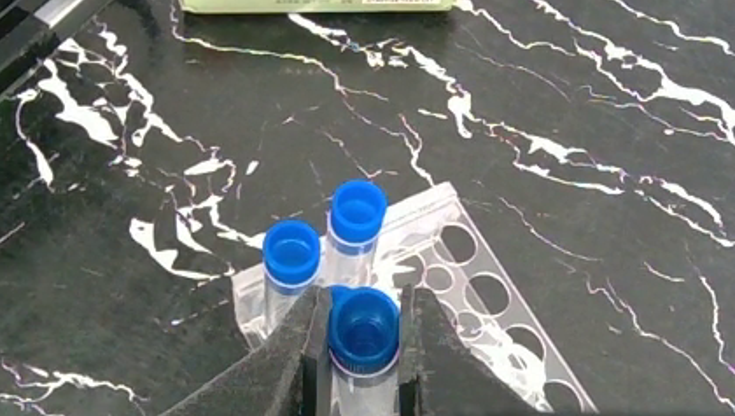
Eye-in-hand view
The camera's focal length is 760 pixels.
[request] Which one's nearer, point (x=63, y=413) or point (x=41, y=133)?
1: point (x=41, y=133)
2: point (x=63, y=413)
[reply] 2
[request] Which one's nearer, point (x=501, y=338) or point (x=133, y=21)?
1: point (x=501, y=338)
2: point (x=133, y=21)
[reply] 1
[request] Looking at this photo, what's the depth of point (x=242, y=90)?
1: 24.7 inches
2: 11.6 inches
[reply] 2
